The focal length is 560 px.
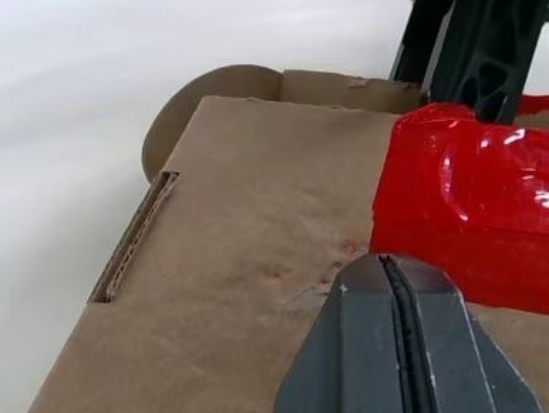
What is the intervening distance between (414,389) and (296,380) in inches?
0.53

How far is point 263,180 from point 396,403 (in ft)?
0.249

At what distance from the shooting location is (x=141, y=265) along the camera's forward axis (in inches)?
4.54

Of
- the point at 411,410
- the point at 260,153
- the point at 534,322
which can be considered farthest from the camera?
the point at 260,153

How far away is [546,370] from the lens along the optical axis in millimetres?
87

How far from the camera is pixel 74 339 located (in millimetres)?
105

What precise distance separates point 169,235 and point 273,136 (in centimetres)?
3.5

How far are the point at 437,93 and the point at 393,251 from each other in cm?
5.4

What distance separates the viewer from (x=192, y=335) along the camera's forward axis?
0.102 meters

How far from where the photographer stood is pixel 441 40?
146 mm

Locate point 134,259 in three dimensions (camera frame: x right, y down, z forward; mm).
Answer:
(-28, 11, 117)

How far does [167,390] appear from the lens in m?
0.095

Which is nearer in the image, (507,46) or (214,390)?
(214,390)

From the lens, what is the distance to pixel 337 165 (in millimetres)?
126

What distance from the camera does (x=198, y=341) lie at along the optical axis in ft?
0.333

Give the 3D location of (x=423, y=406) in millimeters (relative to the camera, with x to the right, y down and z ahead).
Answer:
(16, 22, 58)

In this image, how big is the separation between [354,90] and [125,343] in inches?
3.95

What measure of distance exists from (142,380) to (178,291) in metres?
0.019

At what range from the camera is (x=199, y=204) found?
0.125 m

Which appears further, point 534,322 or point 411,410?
point 534,322

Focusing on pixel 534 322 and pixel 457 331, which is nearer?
pixel 457 331

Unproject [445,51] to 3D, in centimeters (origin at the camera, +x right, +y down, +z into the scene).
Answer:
(4.4, -3.9, 14.1)

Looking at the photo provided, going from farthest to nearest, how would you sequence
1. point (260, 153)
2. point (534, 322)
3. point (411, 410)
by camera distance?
point (260, 153), point (534, 322), point (411, 410)
